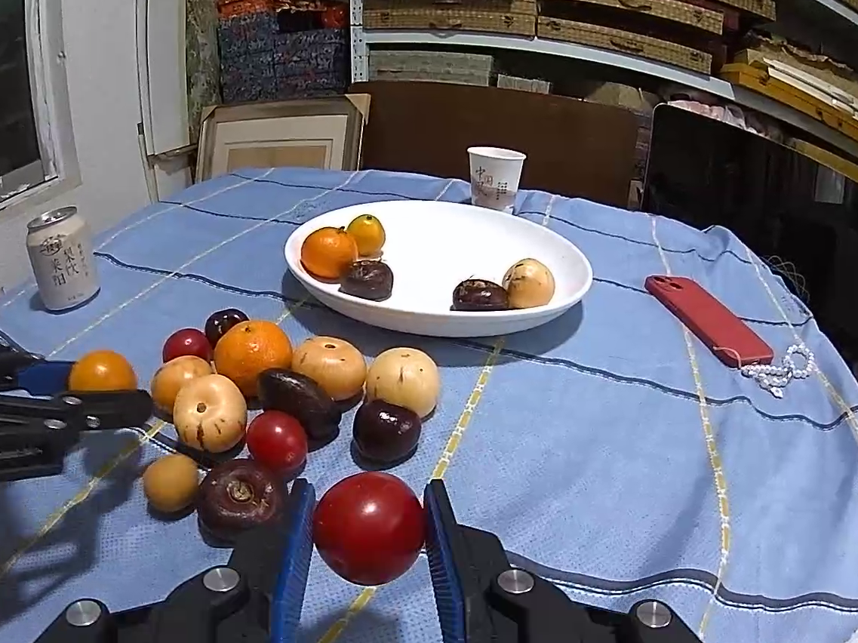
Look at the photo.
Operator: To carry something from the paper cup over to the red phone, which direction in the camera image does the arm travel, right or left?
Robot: right
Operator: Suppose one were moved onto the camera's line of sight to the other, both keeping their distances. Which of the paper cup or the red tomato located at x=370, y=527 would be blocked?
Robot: the paper cup
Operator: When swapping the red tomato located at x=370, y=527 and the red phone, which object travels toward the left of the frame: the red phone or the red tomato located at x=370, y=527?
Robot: the red phone
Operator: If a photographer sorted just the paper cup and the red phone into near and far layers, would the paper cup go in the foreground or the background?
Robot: the background
